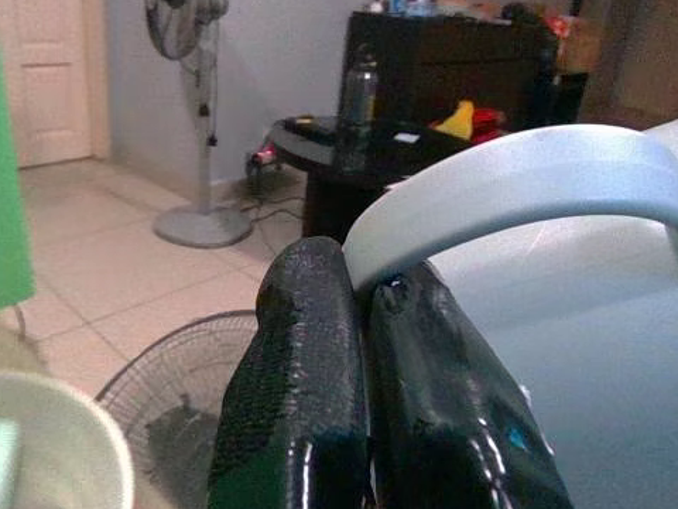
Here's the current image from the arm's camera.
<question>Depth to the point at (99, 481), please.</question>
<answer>252 mm from the camera.</answer>
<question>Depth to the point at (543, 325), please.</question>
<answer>108 mm from the camera.</answer>
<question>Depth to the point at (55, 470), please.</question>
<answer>272 mm from the camera.</answer>
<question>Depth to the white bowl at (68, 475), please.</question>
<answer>268 mm from the camera.</answer>
